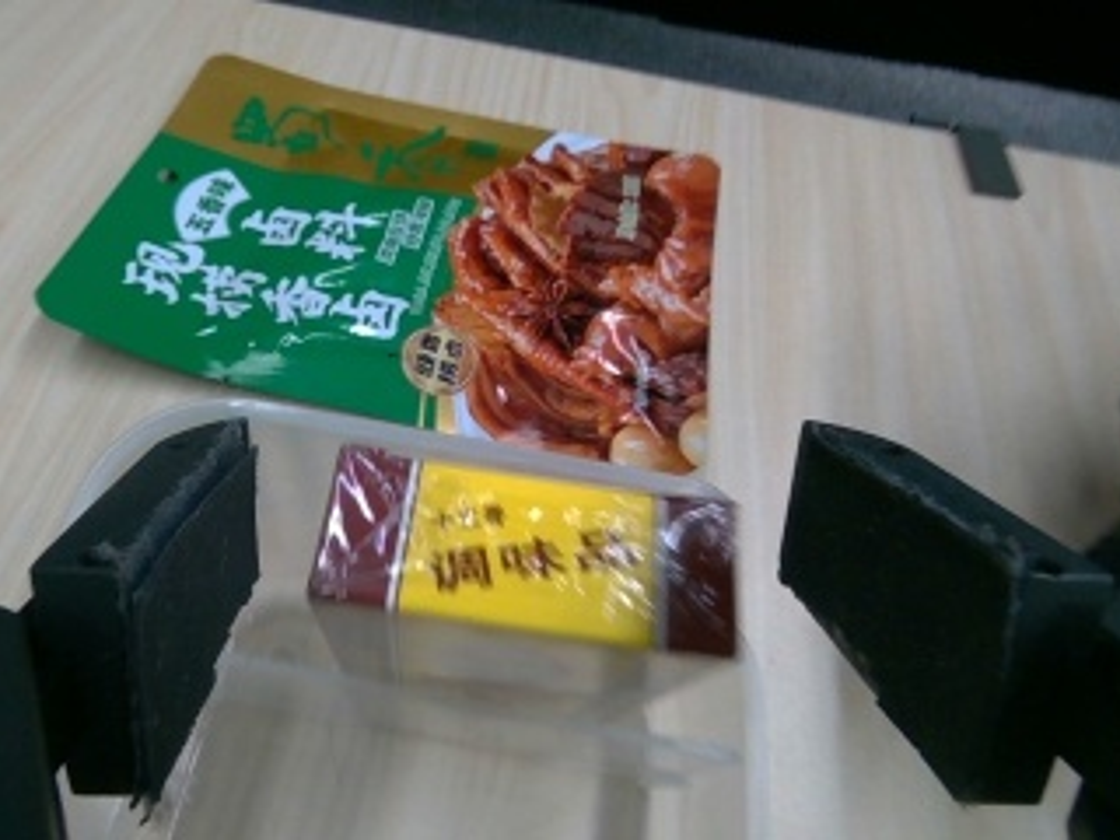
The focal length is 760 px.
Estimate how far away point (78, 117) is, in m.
0.325
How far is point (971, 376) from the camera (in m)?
0.284
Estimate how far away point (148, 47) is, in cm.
35.2
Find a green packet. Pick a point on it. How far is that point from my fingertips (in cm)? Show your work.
Where the fingertips would meet: pixel (519, 471), depth ≈ 11.4 cm
Green packet: pixel (379, 257), depth ≈ 28.1 cm
Ahead = object depth − fingertip depth = 28.1 − 11.4 = 16.7 cm
Right of the fingertips ≈ -3.8 cm
Down from the fingertips ≈ -6.8 cm
Distance = √(ahead² + right² + down²) = √(16.7² + (-3.8)² + (-6.8)²) = 18.4 cm
